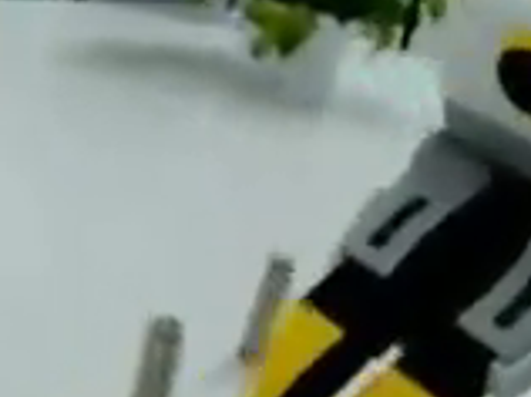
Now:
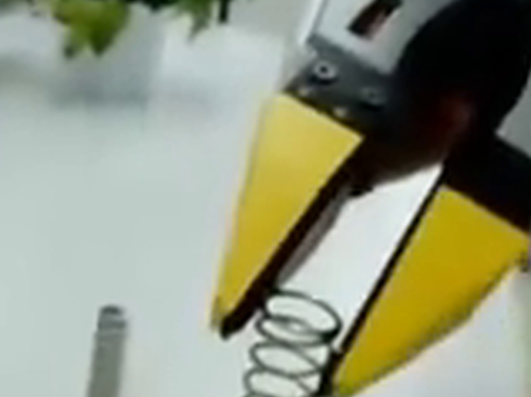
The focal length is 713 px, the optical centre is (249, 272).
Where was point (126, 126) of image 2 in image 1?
[304, 126]
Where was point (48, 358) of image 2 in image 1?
[215, 297]
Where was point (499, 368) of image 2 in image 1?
out of view
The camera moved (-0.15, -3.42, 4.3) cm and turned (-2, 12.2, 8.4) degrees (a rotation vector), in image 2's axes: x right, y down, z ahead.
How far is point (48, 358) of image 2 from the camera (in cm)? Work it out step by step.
In image 1: (215, 297)
Lens distortion: too large to triangulate
Depth by eye ~ 34.8 cm
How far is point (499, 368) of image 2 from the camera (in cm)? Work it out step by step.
In image 1: out of view, so can't triangulate
Depth by eye ~ 43.4 cm
